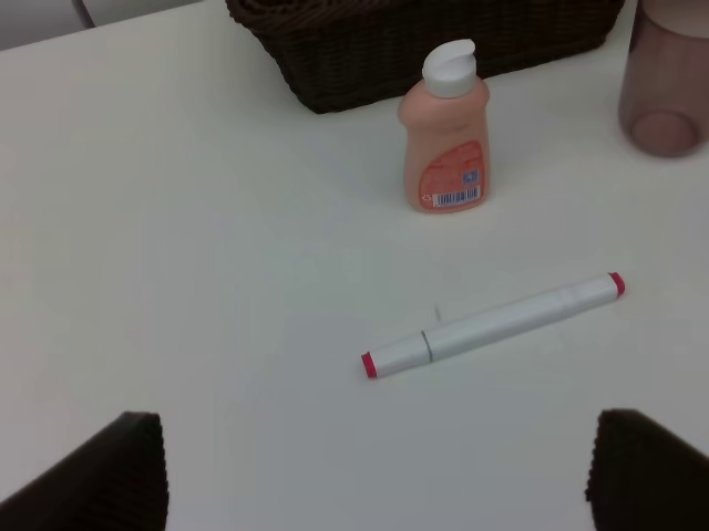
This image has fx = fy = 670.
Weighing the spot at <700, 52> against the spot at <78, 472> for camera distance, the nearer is the spot at <78, 472>.
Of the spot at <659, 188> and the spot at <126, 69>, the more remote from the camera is the spot at <126, 69>.
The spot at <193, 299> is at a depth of 42.6 centimetres.
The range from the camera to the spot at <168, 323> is 41.8 centimetres.
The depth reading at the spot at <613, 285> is 38.8 centimetres.
